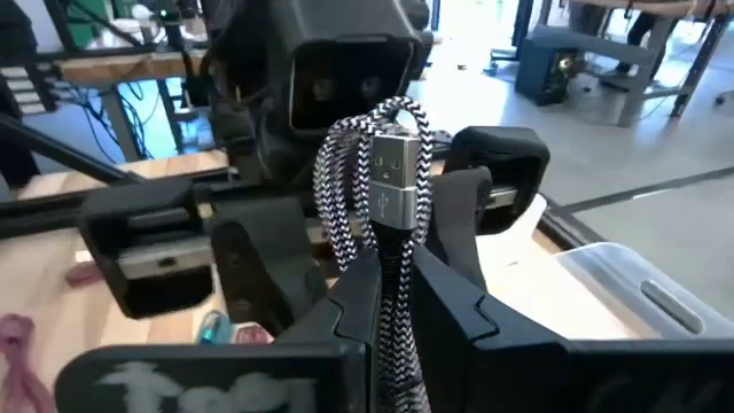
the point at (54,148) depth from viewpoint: 468 mm
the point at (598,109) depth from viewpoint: 3006 mm
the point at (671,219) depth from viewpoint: 1812 mm
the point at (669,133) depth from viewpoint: 2653 mm
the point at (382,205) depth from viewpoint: 102 mm
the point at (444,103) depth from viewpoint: 3213 mm
